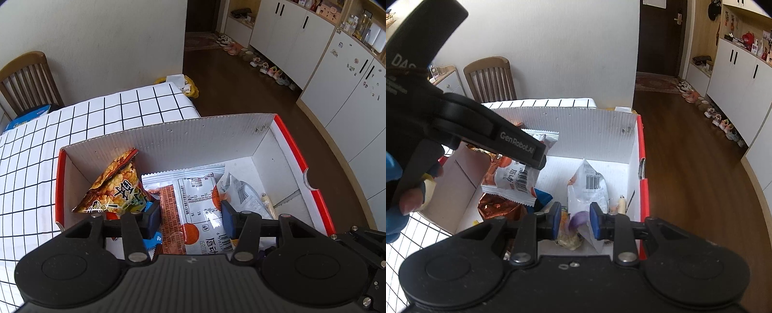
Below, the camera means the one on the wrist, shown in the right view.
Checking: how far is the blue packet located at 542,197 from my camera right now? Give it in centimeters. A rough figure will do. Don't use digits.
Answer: Twenty-four centimetres.
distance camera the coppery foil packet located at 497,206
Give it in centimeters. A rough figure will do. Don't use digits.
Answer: Seventeen centimetres.
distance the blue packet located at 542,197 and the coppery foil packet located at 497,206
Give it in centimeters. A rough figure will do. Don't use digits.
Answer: Eight centimetres.
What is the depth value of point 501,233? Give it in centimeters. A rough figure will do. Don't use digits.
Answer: Eight centimetres.
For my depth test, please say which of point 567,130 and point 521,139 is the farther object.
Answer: Point 567,130.
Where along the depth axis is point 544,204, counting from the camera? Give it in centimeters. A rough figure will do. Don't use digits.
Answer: Twenty-four centimetres.
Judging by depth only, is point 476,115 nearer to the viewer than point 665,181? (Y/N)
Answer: Y.
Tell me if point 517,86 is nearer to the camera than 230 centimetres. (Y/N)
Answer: Y.
